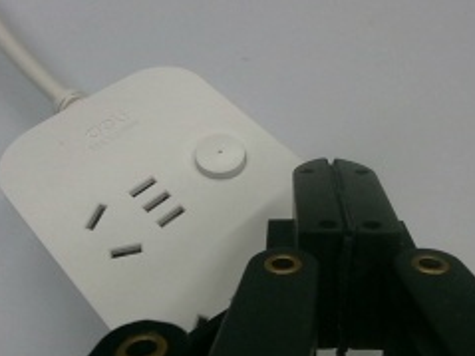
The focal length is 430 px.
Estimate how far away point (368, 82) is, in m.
0.191
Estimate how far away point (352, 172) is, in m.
0.109
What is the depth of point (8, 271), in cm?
13.7
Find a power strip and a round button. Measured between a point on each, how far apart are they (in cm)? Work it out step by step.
Power strip: at (118, 138), depth ≈ 12.6 cm
Round button: at (219, 158), depth ≈ 12.3 cm
Difference in the image plane ≈ 3.1 cm
Depth difference = 12.6 - 12.3 = 0.3 cm
Total distance = √(difference in the image plane² + depth difference²) = √(3.1² + 0.3²) = 3.1 cm
